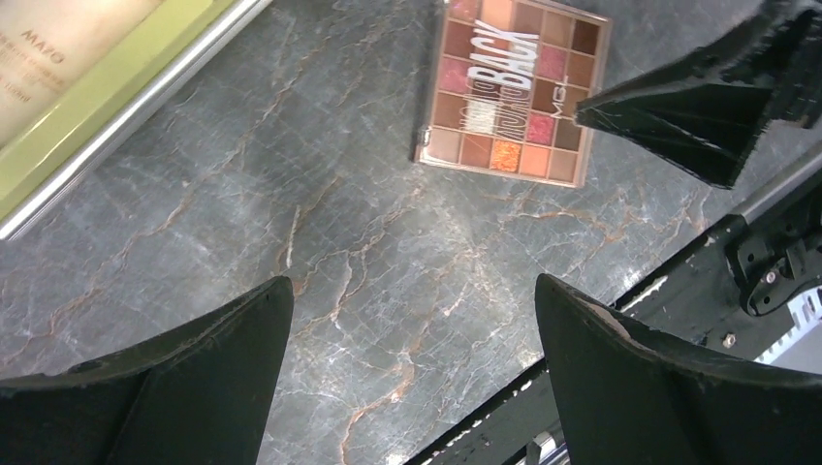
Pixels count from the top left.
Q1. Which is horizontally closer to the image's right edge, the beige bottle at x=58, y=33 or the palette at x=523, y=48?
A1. The palette.

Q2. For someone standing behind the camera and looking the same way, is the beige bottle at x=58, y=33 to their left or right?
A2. Left.

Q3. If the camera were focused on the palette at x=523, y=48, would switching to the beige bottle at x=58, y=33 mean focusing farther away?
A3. No.

